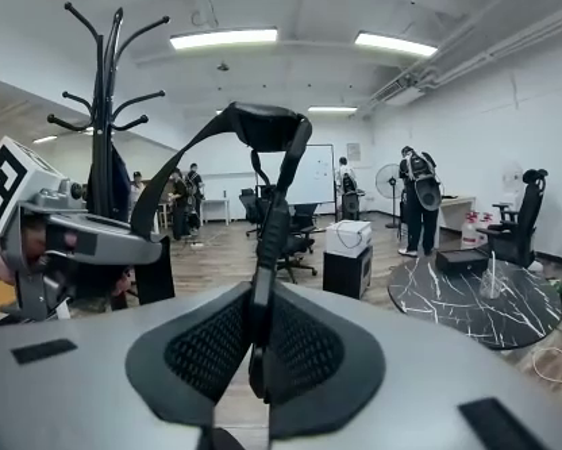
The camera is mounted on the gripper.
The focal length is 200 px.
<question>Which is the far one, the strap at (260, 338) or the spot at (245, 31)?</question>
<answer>The spot at (245, 31)</answer>
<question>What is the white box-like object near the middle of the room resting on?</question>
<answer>A black cabinet-like box</answer>
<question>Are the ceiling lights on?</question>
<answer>Yes, they are lit.</answer>
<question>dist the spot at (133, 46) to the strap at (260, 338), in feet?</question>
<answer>Approx. 13.7 feet</answer>
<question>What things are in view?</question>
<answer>A coat rack, a round table, office chairs, a fan, a whiteboard and several people are in view.</answer>
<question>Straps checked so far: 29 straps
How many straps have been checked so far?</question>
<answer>So far, 29 straps have been checked.</answer>
